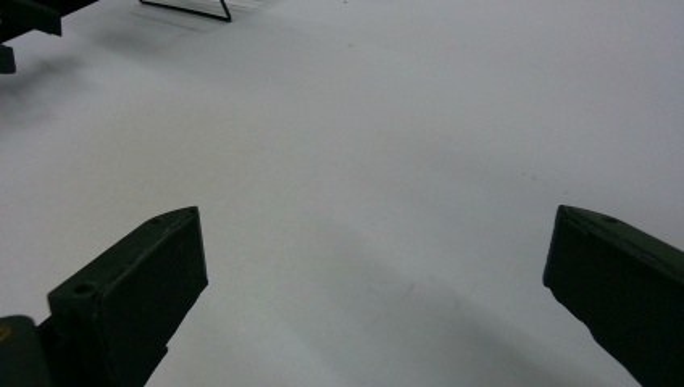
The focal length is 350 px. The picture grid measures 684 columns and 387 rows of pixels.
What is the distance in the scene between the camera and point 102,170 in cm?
23.1

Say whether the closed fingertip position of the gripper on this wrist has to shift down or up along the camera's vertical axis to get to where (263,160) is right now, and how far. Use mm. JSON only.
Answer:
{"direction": "up", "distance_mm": 28}

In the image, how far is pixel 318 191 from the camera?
0.605 ft

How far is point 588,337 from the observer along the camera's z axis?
11.9 cm

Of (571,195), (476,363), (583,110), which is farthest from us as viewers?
(583,110)

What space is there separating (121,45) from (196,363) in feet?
1.201

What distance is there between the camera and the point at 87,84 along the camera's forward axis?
322 mm

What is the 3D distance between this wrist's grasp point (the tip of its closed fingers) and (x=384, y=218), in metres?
0.055

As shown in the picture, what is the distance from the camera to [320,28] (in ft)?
1.014

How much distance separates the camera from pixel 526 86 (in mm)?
209

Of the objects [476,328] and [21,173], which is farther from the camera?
[21,173]

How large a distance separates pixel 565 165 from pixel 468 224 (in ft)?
0.193

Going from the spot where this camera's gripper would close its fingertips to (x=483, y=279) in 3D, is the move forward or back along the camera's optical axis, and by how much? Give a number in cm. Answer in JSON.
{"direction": "forward", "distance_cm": 2.6}

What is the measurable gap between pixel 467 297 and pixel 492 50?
0.183 m

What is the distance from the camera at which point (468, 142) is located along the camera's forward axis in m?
0.188

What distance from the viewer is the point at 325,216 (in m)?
0.173

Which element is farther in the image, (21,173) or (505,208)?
(21,173)

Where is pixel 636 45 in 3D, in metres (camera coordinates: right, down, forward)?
(0.183, -0.092, 0.215)

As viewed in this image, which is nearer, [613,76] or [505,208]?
[505,208]

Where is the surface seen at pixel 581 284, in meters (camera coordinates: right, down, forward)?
(0.056, 0.021, 0.080)

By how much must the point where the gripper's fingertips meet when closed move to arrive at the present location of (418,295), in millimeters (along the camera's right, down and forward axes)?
(22, 32, 27)

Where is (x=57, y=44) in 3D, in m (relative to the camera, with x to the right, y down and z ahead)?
(-0.332, -0.177, 0.408)

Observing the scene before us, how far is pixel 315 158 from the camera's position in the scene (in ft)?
0.658

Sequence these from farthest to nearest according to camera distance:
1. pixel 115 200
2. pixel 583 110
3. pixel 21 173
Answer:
pixel 21 173, pixel 115 200, pixel 583 110

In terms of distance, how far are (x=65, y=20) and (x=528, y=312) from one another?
0.614 m

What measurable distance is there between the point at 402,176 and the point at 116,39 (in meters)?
0.382

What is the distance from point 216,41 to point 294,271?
0.886ft
